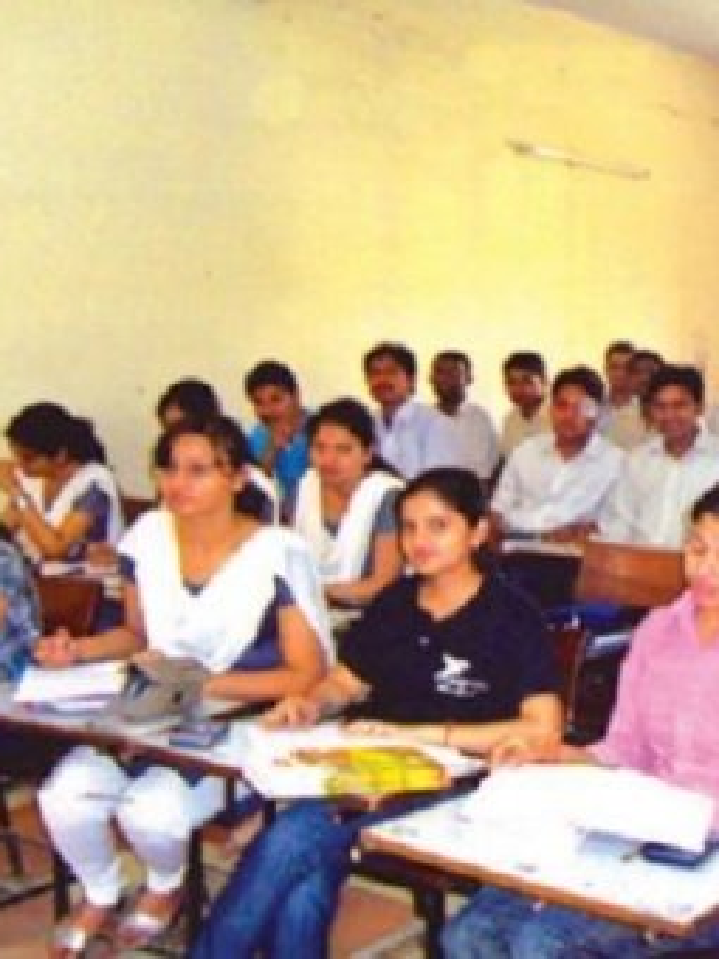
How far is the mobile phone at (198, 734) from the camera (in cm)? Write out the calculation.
Edge pixels: (168, 734), (227, 733)
True size across the view ≈ 10.8 cm
Size in the image = √((227 - 168)² + (734 - 733)²) = 59 px
Focal length ≈ 1650 px
Depth = focal length × true size / size in the image = 1650 × 10.8 / 59 = 302.0 cm
